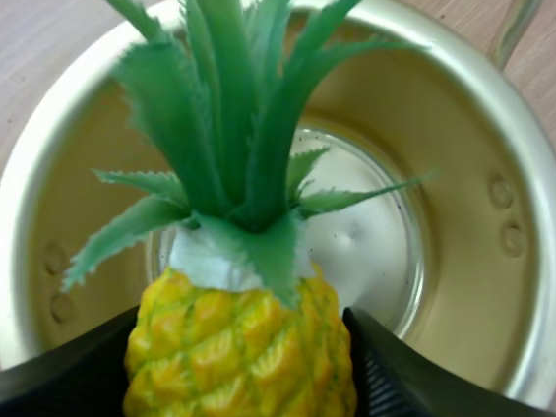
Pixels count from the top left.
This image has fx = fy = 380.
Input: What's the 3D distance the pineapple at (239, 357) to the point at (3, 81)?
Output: About 0.195 m
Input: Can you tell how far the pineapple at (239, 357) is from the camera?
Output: About 0.074 m
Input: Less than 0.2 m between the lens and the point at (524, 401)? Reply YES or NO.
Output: YES
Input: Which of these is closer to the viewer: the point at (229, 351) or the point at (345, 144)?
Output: The point at (229, 351)
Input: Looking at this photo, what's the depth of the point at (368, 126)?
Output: About 0.162 m
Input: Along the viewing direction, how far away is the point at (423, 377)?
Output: About 0.070 m
